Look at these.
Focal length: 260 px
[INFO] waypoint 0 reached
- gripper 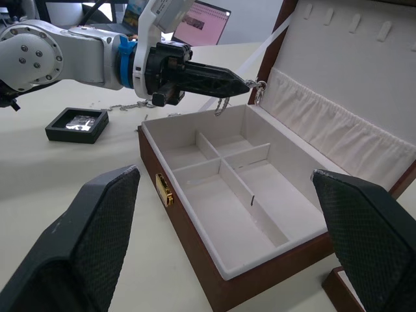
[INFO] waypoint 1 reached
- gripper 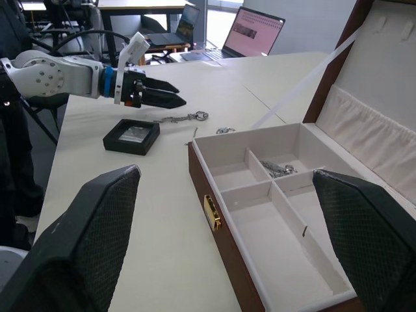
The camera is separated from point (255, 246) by 26.4 cm.
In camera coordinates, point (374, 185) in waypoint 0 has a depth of 7.7 cm.
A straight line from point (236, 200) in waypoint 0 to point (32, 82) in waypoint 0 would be 25.8 cm long.
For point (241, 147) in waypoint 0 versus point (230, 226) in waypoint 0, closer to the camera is point (230, 226) in waypoint 0.
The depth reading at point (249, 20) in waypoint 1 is 108.9 cm.
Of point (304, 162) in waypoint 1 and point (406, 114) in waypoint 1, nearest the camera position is point (406, 114) in waypoint 1.
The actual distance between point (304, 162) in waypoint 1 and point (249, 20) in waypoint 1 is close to 93.5 cm.
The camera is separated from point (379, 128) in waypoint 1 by 27.9 cm.
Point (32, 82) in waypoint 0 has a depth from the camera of 26.5 cm.
